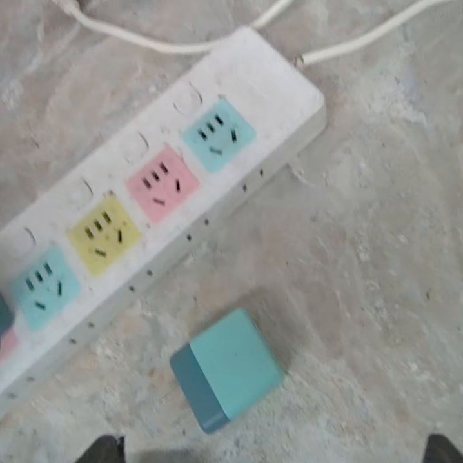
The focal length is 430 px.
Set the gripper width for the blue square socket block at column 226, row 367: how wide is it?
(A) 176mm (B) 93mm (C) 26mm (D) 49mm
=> D
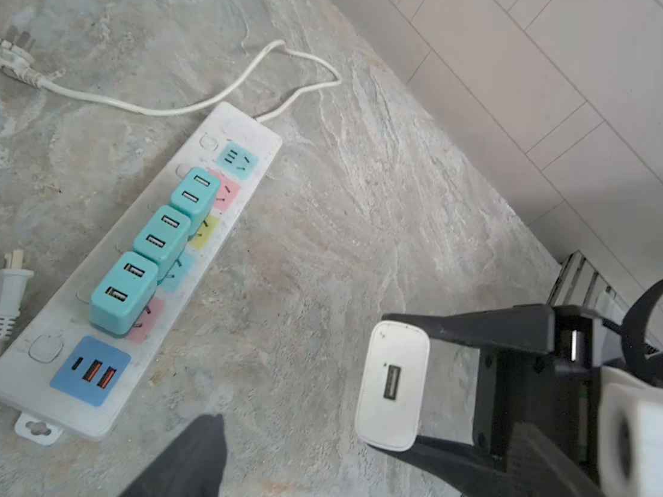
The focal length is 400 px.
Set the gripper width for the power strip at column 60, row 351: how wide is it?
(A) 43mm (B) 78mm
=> B
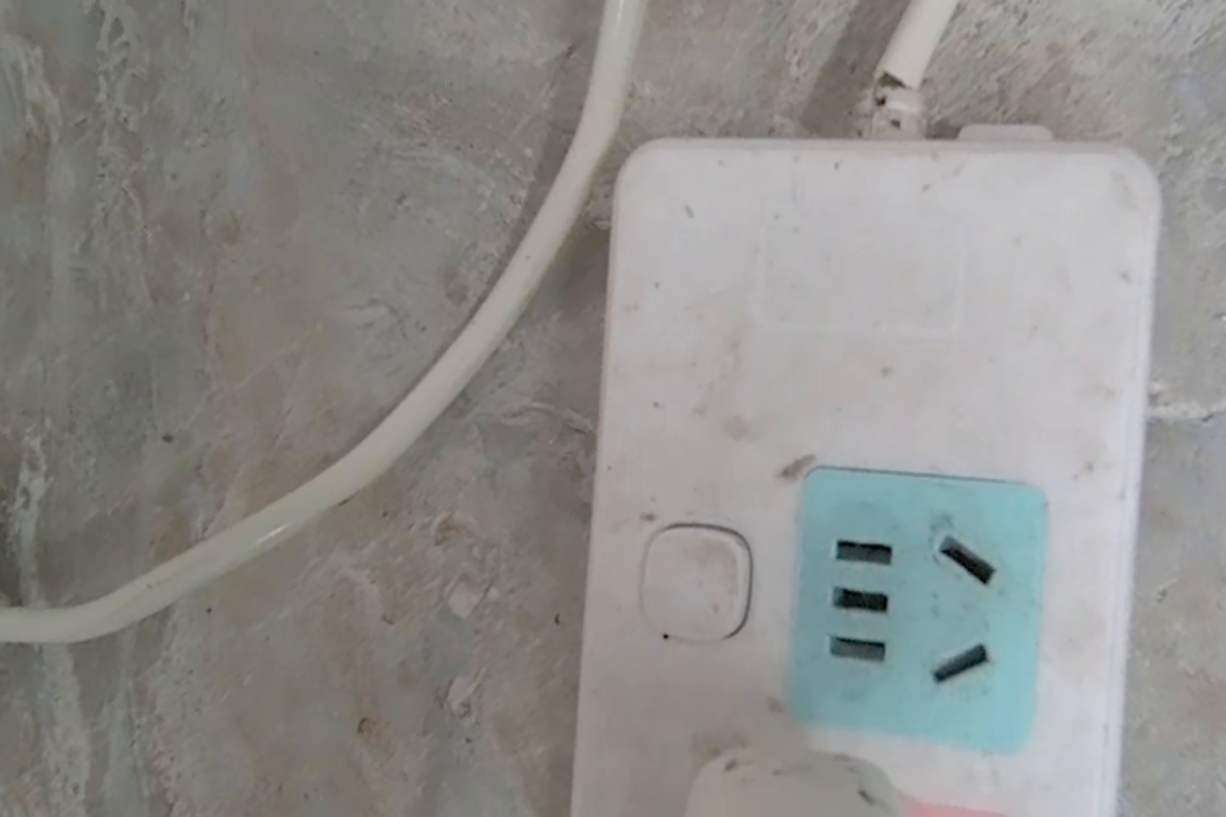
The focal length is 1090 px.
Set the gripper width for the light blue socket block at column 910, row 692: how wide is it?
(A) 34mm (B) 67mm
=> A
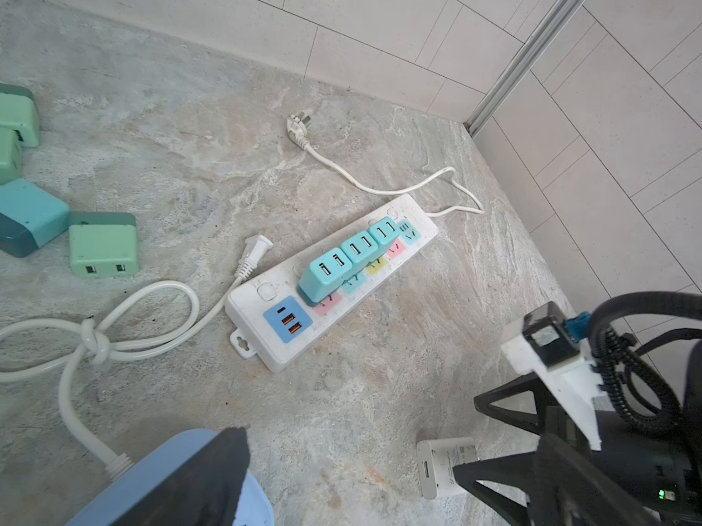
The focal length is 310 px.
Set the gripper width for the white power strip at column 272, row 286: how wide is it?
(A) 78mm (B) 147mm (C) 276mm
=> A
